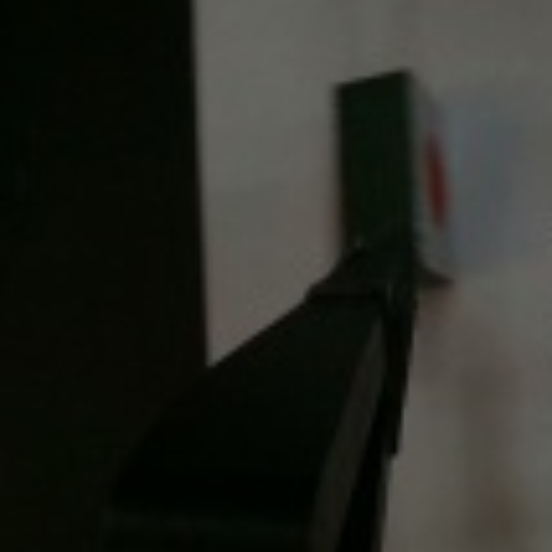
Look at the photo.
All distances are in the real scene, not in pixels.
How far is the spot at (x=18, y=487) to the spot at (x=343, y=193)? -> Roughly 137 mm
Which of the two, the spot at (x=270, y=7) or the spot at (x=343, y=193), is further from the camera? -> The spot at (x=270, y=7)
Camera-wise, the spot at (x=513, y=59) or the spot at (x=18, y=487), which is closer? -> The spot at (x=513, y=59)
Which is nearer in depth, the spot at (x=482, y=368) or the spot at (x=2, y=410)? -> The spot at (x=482, y=368)
In this picture, how far from the camera is the spot at (x=105, y=69)? -> Roughly 273 mm
Can you estimate how far the spot at (x=105, y=69) is from the spot at (x=2, y=410)? -> Roughly 87 mm
